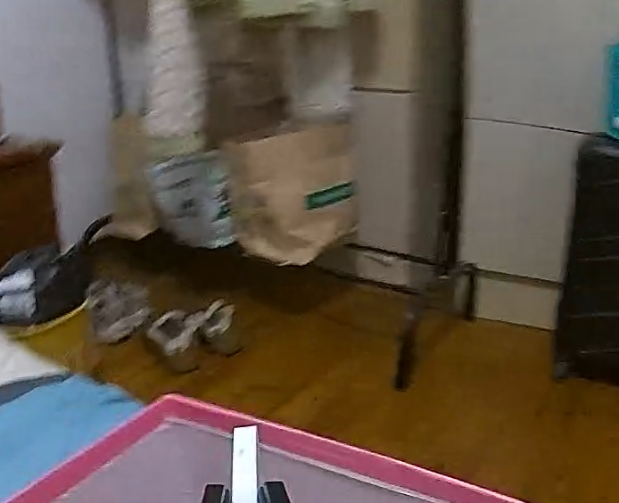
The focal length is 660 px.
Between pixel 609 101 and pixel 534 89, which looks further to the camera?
pixel 534 89

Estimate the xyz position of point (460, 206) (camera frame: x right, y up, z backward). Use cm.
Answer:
(37.3, 11.7, -162.1)

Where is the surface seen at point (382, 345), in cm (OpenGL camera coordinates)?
(17.2, -21.8, -155.4)

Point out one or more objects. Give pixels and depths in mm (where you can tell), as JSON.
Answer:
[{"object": "pink box", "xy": [341, 448]}, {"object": "clothes rack", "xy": [115, 53], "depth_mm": 1805}, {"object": "thin white slab", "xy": [246, 472]}]

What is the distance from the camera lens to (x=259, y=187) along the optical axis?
151.9cm

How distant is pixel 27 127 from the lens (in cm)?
160.9

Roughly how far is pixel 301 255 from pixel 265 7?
22.50 inches

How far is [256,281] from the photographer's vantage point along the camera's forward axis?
6.226 ft

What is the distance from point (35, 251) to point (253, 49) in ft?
2.71

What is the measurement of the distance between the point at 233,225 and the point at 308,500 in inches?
53.23

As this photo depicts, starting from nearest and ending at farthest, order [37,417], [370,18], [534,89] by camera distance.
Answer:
[37,417] < [534,89] < [370,18]

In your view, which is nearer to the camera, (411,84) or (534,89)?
(534,89)

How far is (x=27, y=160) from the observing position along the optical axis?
1242mm

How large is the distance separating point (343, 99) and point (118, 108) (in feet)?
2.15

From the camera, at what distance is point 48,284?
3.684 feet

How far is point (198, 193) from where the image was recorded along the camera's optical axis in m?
1.64

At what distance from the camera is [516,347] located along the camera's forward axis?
1556mm

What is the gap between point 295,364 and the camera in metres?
1.48
